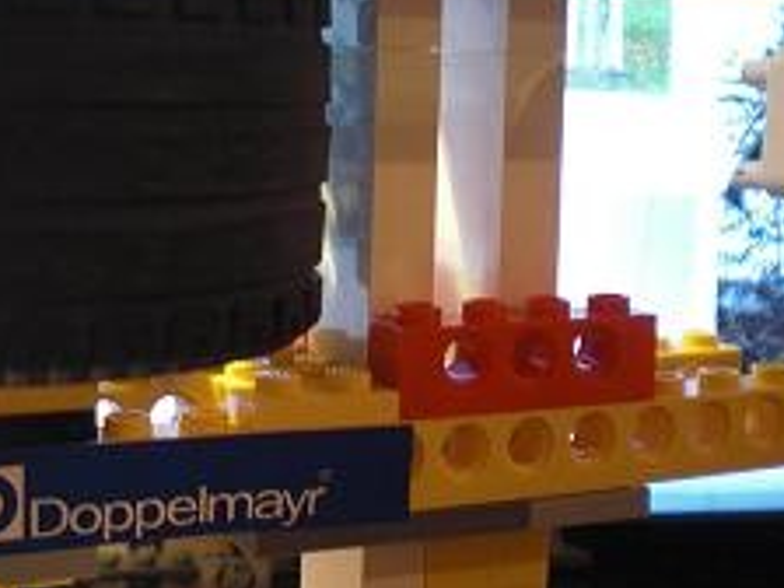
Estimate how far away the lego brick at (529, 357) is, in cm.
16.7
